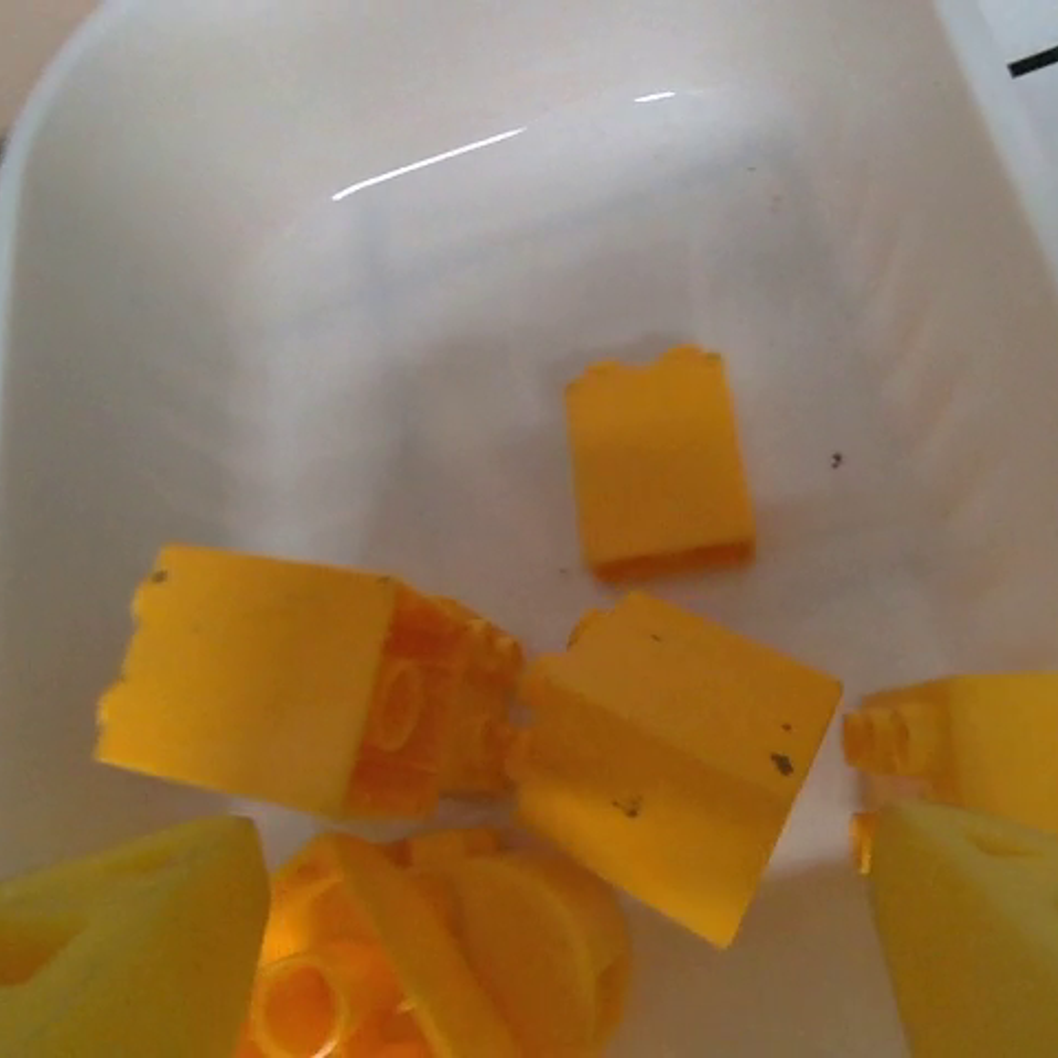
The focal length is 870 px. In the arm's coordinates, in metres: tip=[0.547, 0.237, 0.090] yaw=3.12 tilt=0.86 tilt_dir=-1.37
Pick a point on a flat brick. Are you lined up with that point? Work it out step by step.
Flat brick: pixel (660, 463)
Going straight down, the gripper lands at: (622, 863)
Offset right in the image ≈ 0.007 m
Offset up in the image ≈ 0.070 m
Image right, in the arm's axes = (cos(yaw), sin(yaw)) = (cos(3.12), sin(3.12)) = (-1.000, 0.022)
Image up, in the arm's axes = (-sin(yaw), cos(yaw)) = (-0.022, -1.000)
Move = offset right × image right + offset up × image up = 0.007 × (-1.000, 0.022) + 0.070 × (-0.022, -1.000) = (-0.009, -0.070) m
Target = tip + move = (0.547, 0.237) + (-0.009, -0.070) = (0.538, 0.167) m
Length of the move = √((-0.009)² + (-0.070)²) = 0.071 m
Lined up (within 0.02 m)? 0.071 ≥ 0.02, so no
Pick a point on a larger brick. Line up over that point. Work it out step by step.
Larger brick: pixel (677, 750)
Going straight down, the gripper lands at: (622, 863)
Offset right in the image ≈ 0.010 m
Offset up in the image ≈ 0.015 m
Image right, in the arm's axes = (cos(yaw), sin(yaw)) = (cos(3.12), sin(3.12)) = (-1.000, 0.022)
Image up, in the arm's axes = (-sin(yaw), cos(yaw)) = (-0.022, -1.000)
Move = offset right × image right + offset up × image up = 0.010 × (-1.000, 0.022) + 0.015 × (-0.022, -1.000) = (-0.010, -0.015) m
Target = tip + move = (0.547, 0.237) + (-0.010, -0.015) = (0.537, 0.222) m
Length of the move = √((-0.010)² + (-0.015)²) = 0.018 m
Lined up already (within 0.02 m)? 0.018 < 0.02, so yes
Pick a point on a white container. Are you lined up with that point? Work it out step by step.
White container: pixel (49, 331)
Going straight down, the gripper lands at: (622, 863)
Offset right in the image ≈ -0.095 m
Offset up in the image ≈ 0.091 m
Image right, in the arm's axes = (cos(yaw), sin(yaw)) = (cos(3.12), sin(3.12)) = (-1.000, 0.022)
Image up, in the arm's axes = (-sin(yaw), cos(yaw)) = (-0.022, -1.000)
Move = offset right × image right + offset up × image up = -0.095 × (-1.000, 0.022) + 0.091 × (-0.022, -1.000) = (0.093, -0.093) m
Target = tip + move = (0.547, 0.237) + (0.093, -0.093) = (0.640, 0.144) m
Length of the move = √(0.093² + (-0.093)²) = 0.132 m
Lined up (within 0.02 m)? 0.132 ≥ 0.02, so no
